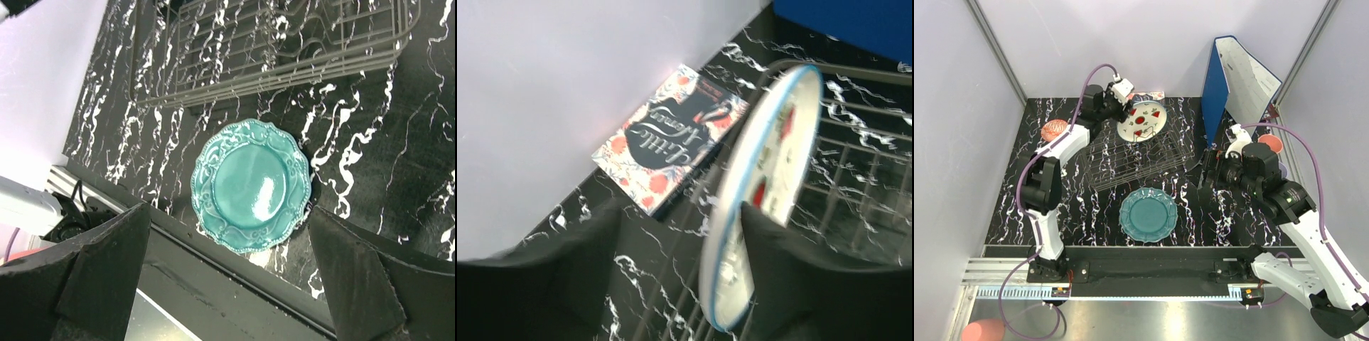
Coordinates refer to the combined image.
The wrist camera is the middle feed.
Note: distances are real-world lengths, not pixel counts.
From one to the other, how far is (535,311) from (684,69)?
1.319 feet

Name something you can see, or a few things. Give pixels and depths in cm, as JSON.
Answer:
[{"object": "Little Women book", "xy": [669, 137], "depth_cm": 38.1}]

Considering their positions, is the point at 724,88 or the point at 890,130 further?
the point at 724,88

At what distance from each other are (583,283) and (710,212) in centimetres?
26.9

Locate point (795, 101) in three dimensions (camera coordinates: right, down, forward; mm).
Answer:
(87, -57, 217)

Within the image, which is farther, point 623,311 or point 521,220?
point 521,220

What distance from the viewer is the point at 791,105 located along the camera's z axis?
214 mm

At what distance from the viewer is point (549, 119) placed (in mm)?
328

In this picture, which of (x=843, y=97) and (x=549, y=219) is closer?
(x=843, y=97)

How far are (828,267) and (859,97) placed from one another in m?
0.358

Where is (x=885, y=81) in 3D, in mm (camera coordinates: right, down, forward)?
(253, -116, 347)

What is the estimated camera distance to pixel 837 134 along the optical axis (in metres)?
0.339

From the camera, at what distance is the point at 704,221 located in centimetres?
34.7

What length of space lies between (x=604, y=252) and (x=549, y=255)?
38mm

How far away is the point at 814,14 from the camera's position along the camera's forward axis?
0.391 m

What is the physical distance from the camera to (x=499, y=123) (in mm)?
292

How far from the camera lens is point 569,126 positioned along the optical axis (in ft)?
1.160

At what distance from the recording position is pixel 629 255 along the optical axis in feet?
1.175
